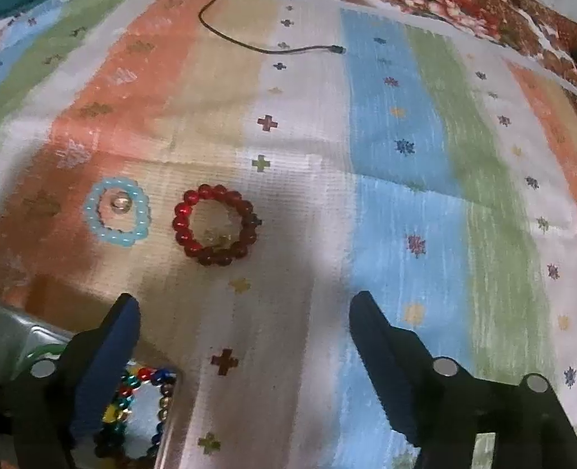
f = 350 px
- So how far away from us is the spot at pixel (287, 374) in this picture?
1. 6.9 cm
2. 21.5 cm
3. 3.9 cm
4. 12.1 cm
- 2. 21.5 cm
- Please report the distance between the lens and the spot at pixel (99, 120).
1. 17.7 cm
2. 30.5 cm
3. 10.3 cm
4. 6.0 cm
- 2. 30.5 cm
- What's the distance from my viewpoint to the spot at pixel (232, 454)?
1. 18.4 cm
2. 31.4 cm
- 1. 18.4 cm
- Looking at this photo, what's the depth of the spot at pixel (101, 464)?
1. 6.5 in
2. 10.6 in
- 1. 6.5 in
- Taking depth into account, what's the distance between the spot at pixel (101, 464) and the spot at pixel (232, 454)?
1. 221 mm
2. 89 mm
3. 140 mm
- 2. 89 mm
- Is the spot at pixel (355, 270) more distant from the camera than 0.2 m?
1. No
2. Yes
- 2. Yes
